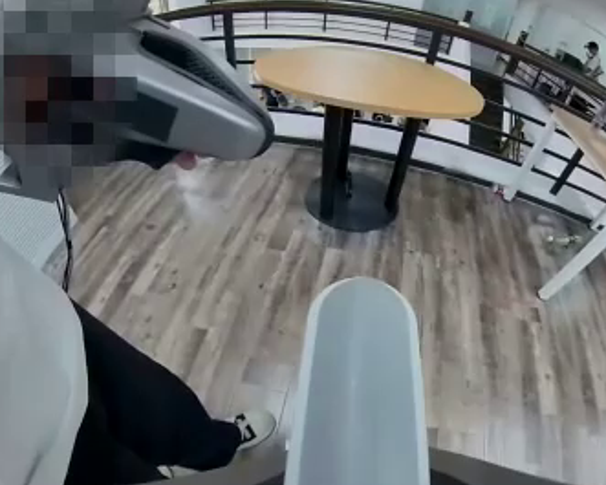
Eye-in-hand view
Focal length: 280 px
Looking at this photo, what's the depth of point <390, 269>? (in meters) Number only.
1.30

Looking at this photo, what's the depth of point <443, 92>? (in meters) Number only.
0.99

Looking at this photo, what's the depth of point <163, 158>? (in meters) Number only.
0.17

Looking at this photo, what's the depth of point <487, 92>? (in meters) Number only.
4.79

